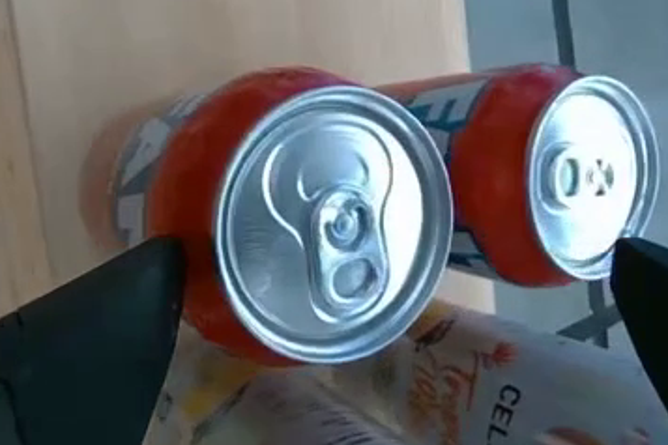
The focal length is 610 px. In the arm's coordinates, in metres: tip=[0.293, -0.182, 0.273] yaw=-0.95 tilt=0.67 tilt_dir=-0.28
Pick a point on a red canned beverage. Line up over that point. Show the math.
Red canned beverage: at (285, 171)
Where the gripper would land: (369, 250)
Gap right in the picture: about -0.020 m
Gap up in the picture: about 0.015 m
Picture right, in the arm's axes = (cos(yaw), sin(yaw)) = (cos(-0.95), sin(-0.95)) = (0.582, -0.813)
Picture up, in the arm's axes = (-sin(yaw), cos(yaw)) = (0.813, 0.582)
Move = gap right * picture right + gap up * picture up = -0.020 * (0.582, -0.813) + 0.015 * (0.813, 0.582) = (0.001, 0.025) m
Goal = tip + move = (0.293, -0.182) + (0.001, 0.025) = (0.294, -0.157) m
Distance to move = sqrt(0.001^2 + 0.025^2) = 0.025 m
Lined up before moving (within 0.02 m)? 0.025 >= 0.02, so no
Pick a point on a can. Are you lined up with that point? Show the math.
Can: at (539, 128)
Where the gripper would land: (369, 250)
Gap right in the picture: about 0.050 m
Gap up in the picture: about 0.027 m
Picture right, in the arm's axes = (cos(yaw), sin(yaw)) = (cos(-0.95), sin(-0.95)) = (0.582, -0.813)
Picture up, in the arm's axes = (-sin(yaw), cos(yaw)) = (0.813, 0.582)
Move = gap right * picture right + gap up * picture up = 0.050 * (0.582, -0.813) + 0.027 * (0.813, 0.582) = (0.051, -0.025) m
Goal = tip + move = (0.293, -0.182) + (0.051, -0.025) = (0.344, -0.207) m
Distance to move = sqrt(0.051^2 + (-0.025)^2) = 0.057 m
Lined up (within 0.02 m)? 0.057 >= 0.02, so no
